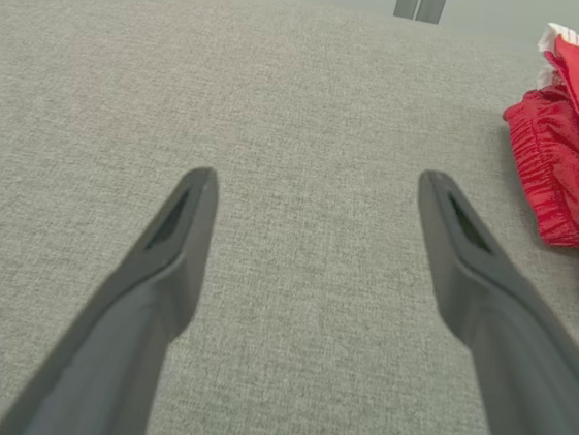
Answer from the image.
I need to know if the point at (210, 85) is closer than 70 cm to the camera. yes
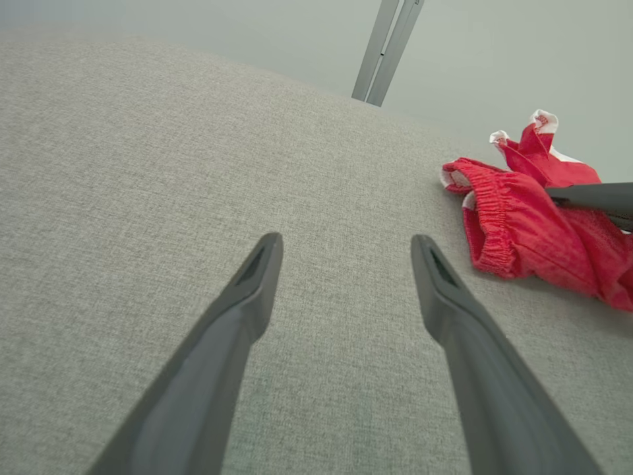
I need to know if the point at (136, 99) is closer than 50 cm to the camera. yes
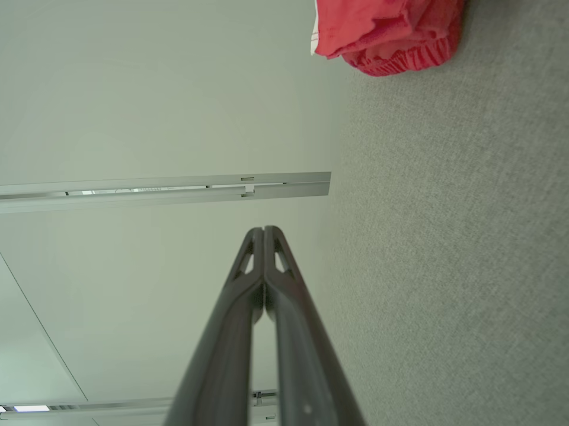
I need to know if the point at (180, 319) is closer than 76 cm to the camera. no
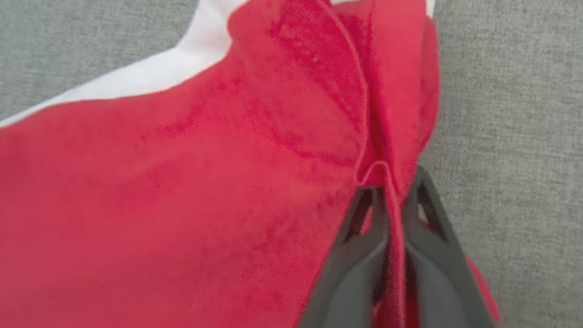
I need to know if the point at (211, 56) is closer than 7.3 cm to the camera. no
